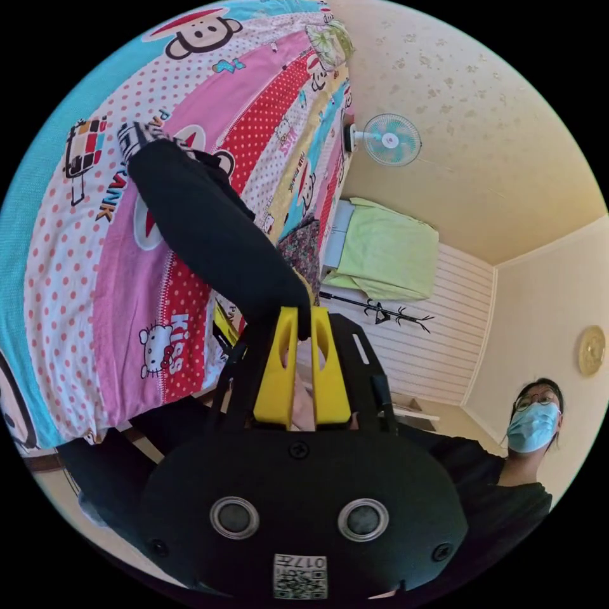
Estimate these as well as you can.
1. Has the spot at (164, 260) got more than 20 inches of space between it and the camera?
no
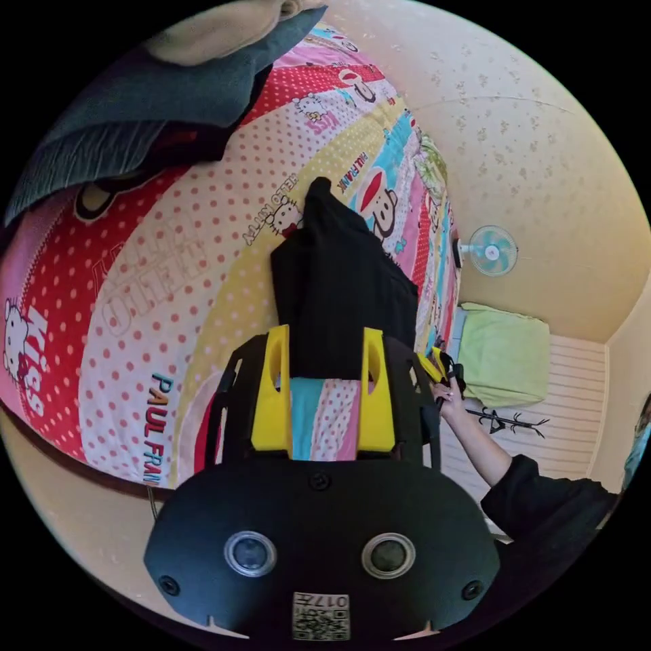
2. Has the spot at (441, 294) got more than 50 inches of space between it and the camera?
no
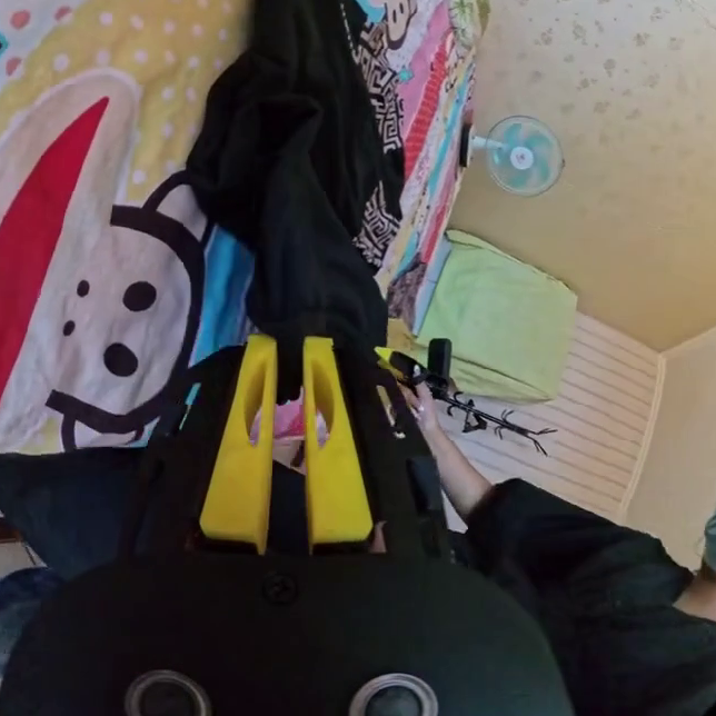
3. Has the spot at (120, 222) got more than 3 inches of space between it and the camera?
yes
